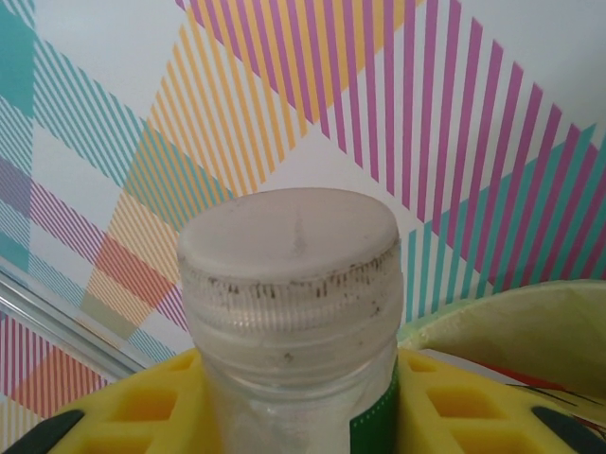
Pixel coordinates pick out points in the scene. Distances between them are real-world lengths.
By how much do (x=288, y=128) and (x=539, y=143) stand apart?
0.413 feet

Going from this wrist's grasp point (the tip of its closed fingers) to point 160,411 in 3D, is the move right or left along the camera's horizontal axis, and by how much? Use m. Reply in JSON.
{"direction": "left", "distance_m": 0.028}

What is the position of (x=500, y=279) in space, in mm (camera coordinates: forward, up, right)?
(226, -31, 123)

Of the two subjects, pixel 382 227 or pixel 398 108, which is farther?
pixel 398 108

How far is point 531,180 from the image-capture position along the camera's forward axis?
0.590ft

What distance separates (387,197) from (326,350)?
0.555 ft

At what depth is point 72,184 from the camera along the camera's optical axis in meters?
0.344

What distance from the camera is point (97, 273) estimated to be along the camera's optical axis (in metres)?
0.456

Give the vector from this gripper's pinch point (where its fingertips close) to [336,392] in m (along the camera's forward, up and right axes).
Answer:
(-0.029, 0.007, 0.005)

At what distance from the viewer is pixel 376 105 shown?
18.5cm

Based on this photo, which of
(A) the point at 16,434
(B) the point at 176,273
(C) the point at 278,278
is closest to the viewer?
(C) the point at 278,278

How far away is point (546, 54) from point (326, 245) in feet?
0.470

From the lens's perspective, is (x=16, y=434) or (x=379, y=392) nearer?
(x=379, y=392)

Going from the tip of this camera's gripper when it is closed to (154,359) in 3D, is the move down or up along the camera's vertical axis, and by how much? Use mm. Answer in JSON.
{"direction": "down", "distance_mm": 174}

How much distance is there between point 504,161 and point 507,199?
2.3 centimetres

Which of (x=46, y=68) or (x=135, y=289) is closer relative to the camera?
(x=46, y=68)

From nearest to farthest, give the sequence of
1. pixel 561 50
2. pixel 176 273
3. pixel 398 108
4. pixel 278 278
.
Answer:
pixel 278 278 < pixel 561 50 < pixel 398 108 < pixel 176 273

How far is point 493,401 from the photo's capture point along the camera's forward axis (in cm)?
6.5

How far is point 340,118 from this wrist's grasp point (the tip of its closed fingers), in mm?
142

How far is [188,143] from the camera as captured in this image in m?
0.252

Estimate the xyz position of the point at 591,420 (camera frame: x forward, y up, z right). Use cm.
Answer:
(15.4, -8.0, 12.2)

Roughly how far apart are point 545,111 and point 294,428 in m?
0.165

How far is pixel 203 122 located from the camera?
236 millimetres

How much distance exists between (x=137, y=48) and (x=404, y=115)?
160 mm

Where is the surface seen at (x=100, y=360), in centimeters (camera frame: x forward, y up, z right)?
(61.4, -22.1, -32.9)

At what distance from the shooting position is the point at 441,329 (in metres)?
0.215

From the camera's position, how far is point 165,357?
56.2cm
